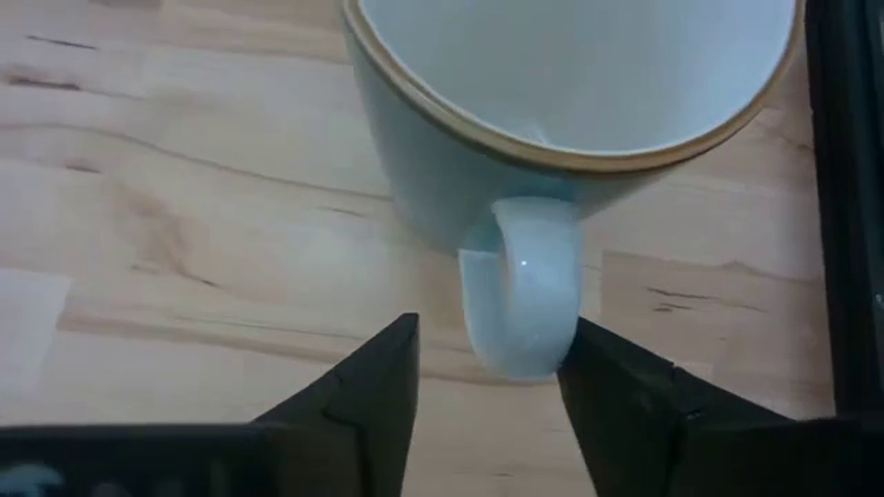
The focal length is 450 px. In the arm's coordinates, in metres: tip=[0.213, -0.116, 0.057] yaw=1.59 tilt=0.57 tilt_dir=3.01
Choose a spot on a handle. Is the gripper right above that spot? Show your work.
Handle: at (520, 329)
Going straight down, the gripper lands at: (486, 327)
Error right in the picture ≈ 0.001 m
Error up in the picture ≈ -0.002 m
Picture right, in the arm's axes = (cos(yaw), sin(yaw)) = (cos(1.59), sin(1.59)) = (-0.019, 1.000)
Picture up, in the arm's axes = (-sin(yaw), cos(yaw)) = (-1.000, -0.019)
Move = error right × picture right + error up × picture up = 0.001 × (-0.019, 1.000) + (-0.002) × (-1.000, -0.019) = (0.002, 0.001) m
Goal = tip + move = (0.213, -0.116) + (0.002, 0.001) = (0.215, -0.115) m
Distance to move = √(0.002² + 0.001²) = 0.002 m
Lined up (within 0.02 m)? 0.002 < 0.02, so yes
